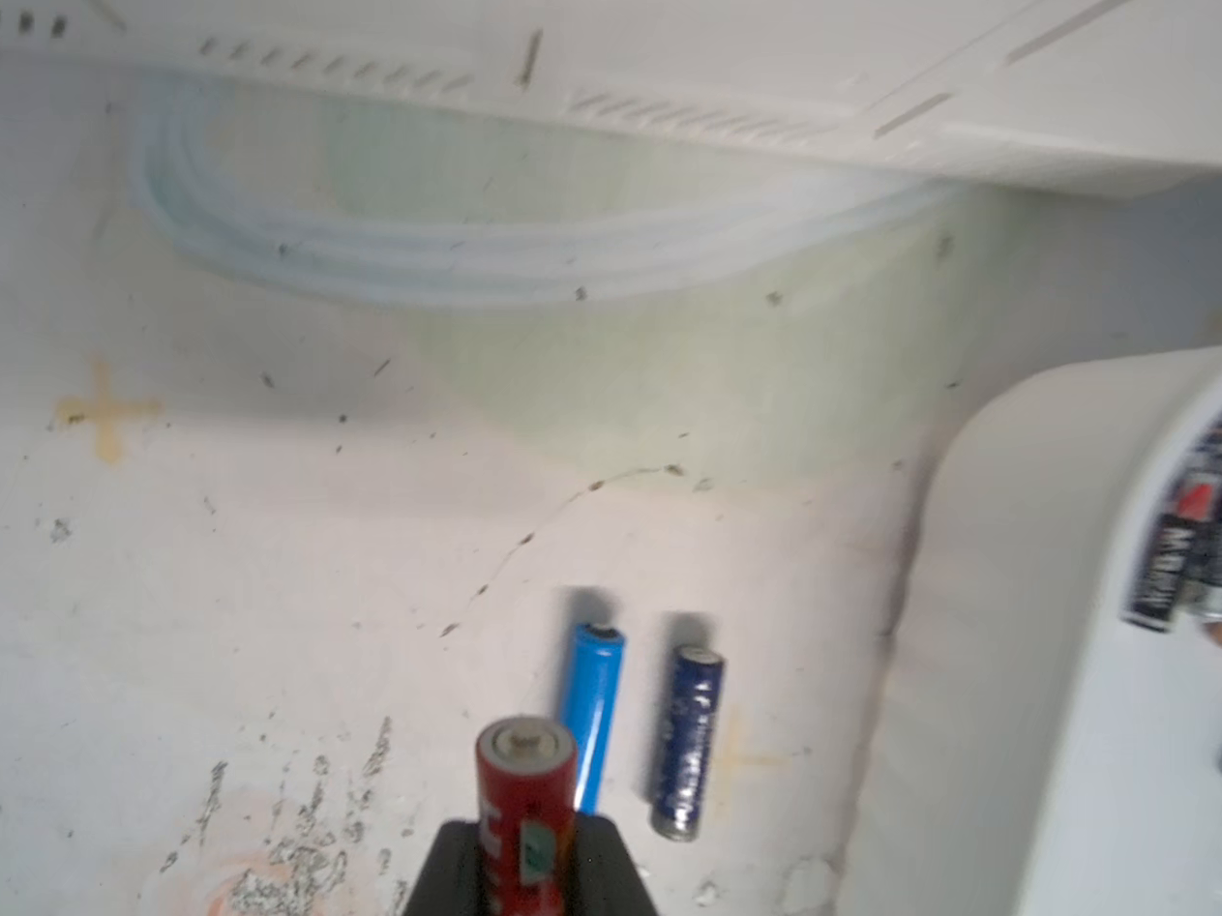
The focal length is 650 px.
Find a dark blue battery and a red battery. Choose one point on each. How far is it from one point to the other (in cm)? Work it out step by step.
Dark blue battery: at (690, 724), depth ≈ 17.0 cm
Red battery: at (528, 749), depth ≈ 8.2 cm
Difference in the image plane ≈ 5.3 cm
Depth difference = 17.0 − 8.2 = 8.8 cm
Total distance = √(difference in the image plane² + depth difference²) = √(5.3² + 8.8²) = 10.3 cm
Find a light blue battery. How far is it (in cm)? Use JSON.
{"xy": [599, 644], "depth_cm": 16.4}
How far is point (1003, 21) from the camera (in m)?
0.099
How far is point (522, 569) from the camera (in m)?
0.172
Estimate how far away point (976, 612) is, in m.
0.146
